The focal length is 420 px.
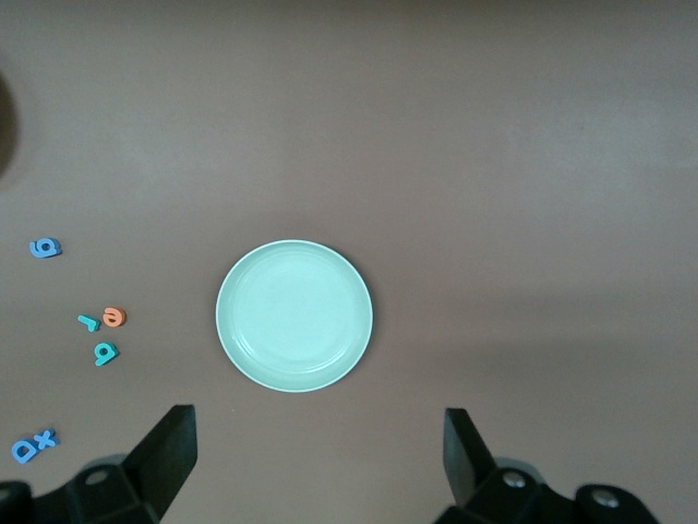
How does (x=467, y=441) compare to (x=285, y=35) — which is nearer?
(x=467, y=441)

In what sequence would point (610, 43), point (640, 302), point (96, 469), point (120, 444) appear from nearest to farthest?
point (96, 469) → point (610, 43) → point (640, 302) → point (120, 444)

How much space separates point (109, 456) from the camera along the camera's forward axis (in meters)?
0.59

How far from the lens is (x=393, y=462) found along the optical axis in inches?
23.06

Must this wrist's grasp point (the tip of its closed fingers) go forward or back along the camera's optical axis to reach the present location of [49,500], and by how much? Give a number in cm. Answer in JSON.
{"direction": "back", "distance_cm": 6.0}

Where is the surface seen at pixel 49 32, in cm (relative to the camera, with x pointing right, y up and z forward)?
(-37.7, 28.9, 52.2)

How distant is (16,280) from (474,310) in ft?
2.01

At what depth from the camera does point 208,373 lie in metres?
0.57

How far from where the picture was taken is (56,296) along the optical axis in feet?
1.85

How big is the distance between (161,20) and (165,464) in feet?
1.85

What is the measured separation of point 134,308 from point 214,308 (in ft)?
0.35

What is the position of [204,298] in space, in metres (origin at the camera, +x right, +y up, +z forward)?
(-0.196, -0.046, 0.560)

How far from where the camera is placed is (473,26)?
1.690 ft

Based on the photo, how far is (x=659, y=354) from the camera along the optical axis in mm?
562

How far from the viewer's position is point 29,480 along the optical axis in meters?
0.60

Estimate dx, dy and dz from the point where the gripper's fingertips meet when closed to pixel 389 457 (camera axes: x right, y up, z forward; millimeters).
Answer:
(64, -210, 421)

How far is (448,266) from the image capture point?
551 millimetres

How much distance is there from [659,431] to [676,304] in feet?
0.59

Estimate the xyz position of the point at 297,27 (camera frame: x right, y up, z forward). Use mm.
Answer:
(-67, 291, 518)

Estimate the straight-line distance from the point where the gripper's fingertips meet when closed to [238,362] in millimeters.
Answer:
413

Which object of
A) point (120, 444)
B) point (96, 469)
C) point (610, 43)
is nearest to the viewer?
point (96, 469)

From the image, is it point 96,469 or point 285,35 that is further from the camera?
point 285,35

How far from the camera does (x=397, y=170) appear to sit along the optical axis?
0.54 m

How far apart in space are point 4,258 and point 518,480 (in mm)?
681

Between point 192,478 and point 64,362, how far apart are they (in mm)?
239

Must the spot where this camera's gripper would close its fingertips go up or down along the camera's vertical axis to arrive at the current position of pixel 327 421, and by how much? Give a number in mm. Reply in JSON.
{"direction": "down", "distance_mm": 158}

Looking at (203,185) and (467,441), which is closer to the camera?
(467,441)
